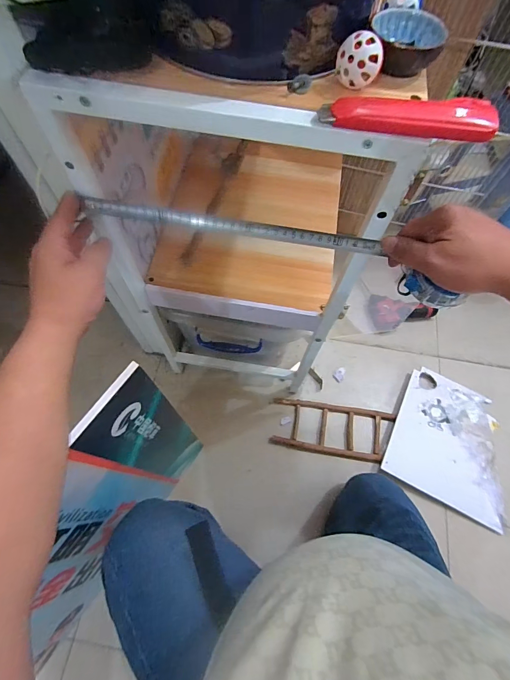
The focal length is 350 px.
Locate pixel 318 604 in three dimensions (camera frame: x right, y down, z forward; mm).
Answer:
(55, 228, 299)

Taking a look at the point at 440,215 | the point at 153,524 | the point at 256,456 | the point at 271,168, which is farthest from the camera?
the point at 256,456

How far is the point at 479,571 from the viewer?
79.1 centimetres

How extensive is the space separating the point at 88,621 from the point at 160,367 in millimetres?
577

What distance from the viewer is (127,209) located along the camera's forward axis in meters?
0.40

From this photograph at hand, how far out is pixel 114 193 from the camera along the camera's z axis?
0.48 m

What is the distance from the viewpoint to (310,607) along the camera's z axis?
29.9cm

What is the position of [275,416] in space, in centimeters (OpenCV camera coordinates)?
(5.5, 20.1, 91.6)

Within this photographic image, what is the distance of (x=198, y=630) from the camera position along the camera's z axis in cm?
42.8

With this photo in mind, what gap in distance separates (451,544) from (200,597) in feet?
2.15

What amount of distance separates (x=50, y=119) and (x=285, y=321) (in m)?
0.41

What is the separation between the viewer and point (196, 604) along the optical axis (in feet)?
1.45

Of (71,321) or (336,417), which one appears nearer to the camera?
(71,321)

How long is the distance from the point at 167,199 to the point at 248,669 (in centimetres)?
70.1

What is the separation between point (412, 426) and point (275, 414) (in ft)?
1.16

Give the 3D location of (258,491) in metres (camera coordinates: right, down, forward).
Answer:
(0.007, 0.363, 0.832)

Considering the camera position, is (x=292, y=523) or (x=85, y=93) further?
(x=292, y=523)

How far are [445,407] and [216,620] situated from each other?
760mm

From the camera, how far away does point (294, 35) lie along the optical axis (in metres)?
0.27

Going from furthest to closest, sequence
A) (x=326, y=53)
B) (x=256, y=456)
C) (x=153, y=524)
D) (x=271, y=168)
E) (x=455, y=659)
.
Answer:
1. (x=256, y=456)
2. (x=271, y=168)
3. (x=153, y=524)
4. (x=326, y=53)
5. (x=455, y=659)

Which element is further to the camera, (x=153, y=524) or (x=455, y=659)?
(x=153, y=524)

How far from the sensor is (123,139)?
1.596 feet

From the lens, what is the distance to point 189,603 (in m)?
0.44
